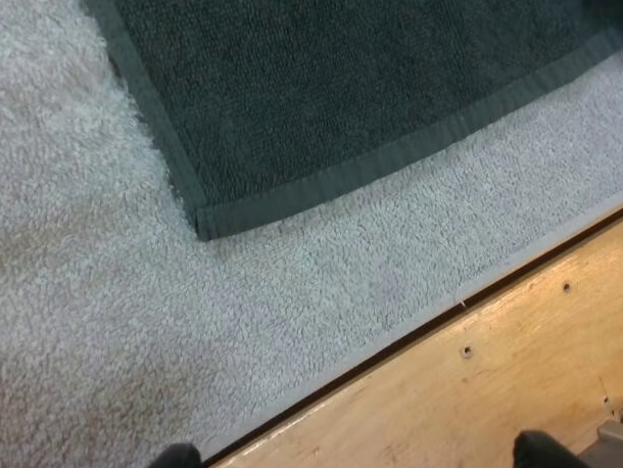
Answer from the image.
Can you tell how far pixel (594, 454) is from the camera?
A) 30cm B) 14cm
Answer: A)
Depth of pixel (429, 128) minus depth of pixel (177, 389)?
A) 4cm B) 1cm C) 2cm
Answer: A)
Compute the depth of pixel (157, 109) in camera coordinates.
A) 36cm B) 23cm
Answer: B)
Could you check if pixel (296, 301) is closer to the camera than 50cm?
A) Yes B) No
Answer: A)
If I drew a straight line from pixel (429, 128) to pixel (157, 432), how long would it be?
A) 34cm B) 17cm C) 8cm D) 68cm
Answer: B)
